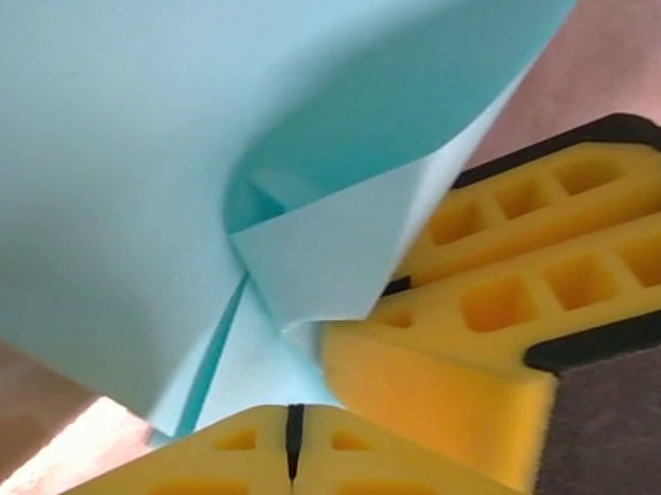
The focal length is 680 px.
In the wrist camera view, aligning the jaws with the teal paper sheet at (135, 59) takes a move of 0.9 inches to the left and 1.8 inches up.
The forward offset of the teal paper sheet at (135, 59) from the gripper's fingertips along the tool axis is 1.2 inches.
